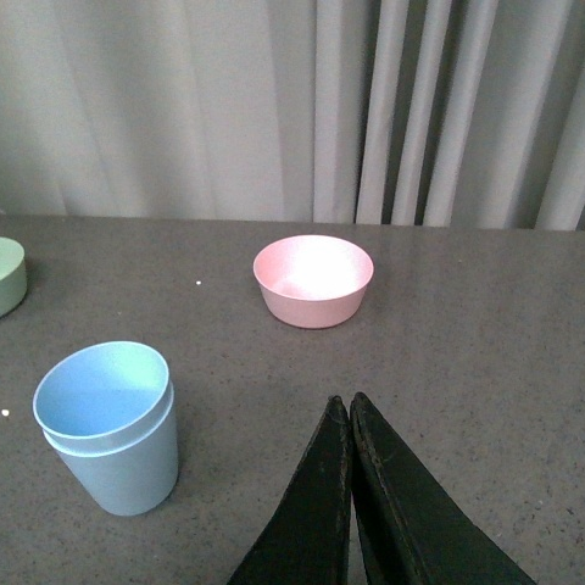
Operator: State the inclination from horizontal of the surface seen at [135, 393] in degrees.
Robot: roughly 69°
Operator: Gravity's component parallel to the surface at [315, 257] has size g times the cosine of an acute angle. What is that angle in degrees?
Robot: roughly 33°
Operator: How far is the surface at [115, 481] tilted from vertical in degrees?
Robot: roughly 8°
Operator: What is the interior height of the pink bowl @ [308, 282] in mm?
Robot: roughly 46 mm
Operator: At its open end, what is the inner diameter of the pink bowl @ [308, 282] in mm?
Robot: roughly 114 mm
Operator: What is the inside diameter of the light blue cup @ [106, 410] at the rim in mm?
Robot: roughly 72 mm
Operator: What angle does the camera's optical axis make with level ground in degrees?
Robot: roughly 34°
